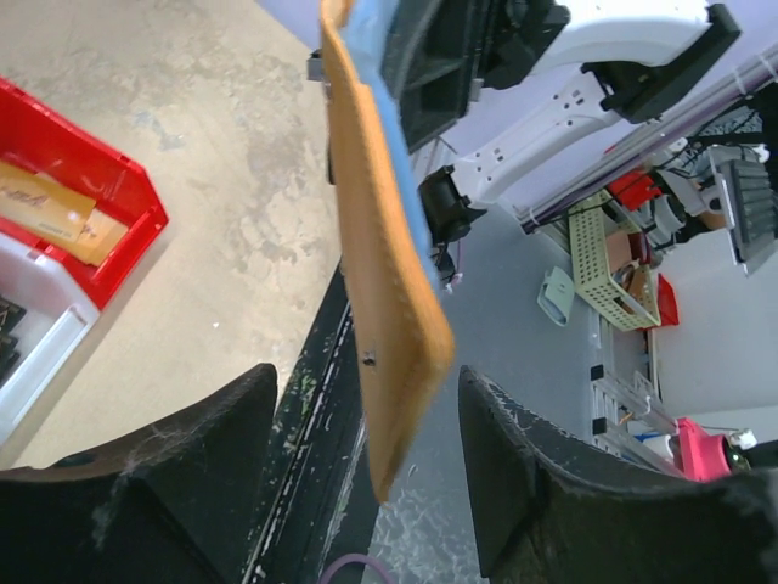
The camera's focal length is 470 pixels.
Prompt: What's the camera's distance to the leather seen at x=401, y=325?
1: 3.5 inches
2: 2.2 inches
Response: 1

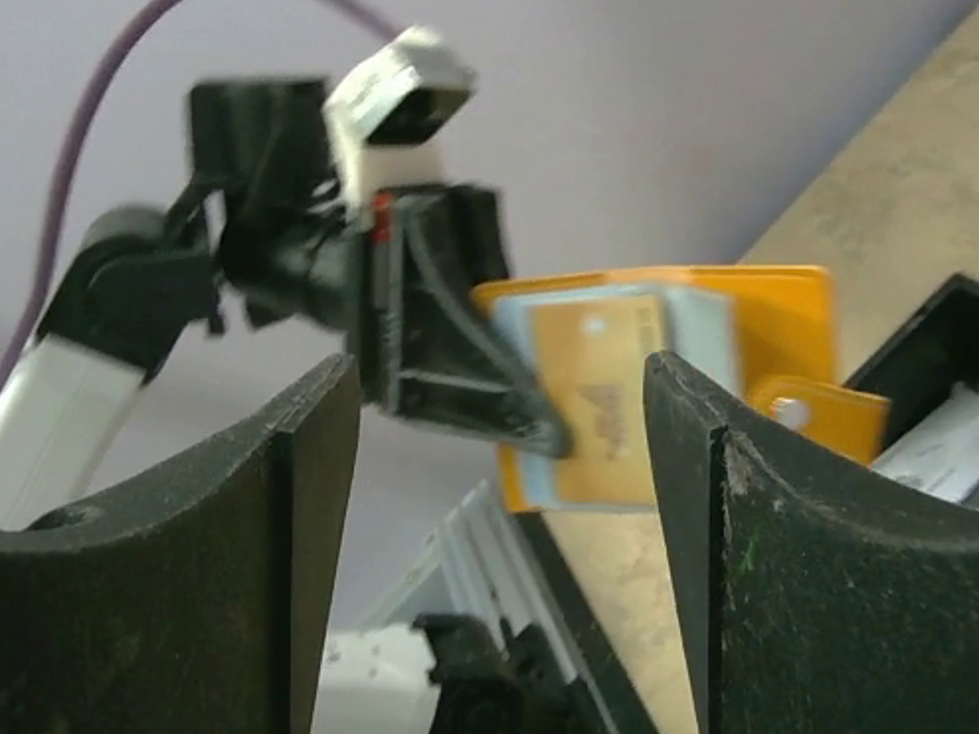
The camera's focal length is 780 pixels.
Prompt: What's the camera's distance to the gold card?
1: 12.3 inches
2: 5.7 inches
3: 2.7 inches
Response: 1

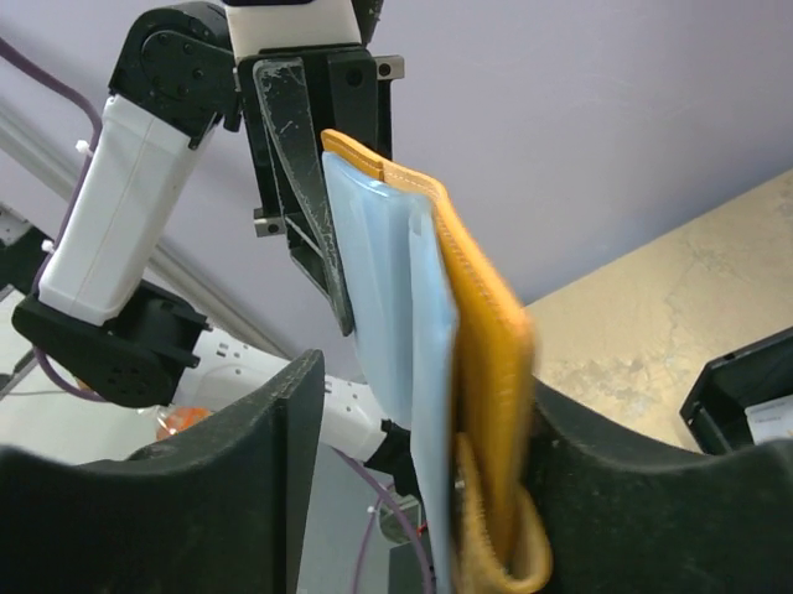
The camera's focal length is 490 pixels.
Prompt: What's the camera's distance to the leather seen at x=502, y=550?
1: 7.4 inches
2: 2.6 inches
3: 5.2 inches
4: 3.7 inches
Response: 4

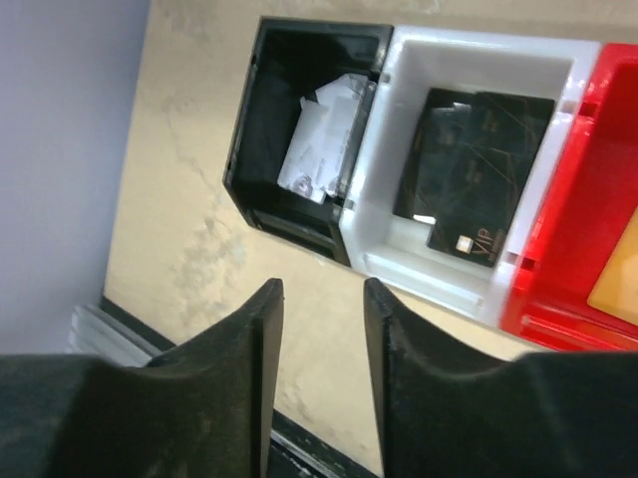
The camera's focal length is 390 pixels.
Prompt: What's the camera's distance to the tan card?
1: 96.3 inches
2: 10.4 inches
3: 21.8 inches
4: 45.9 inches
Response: 2

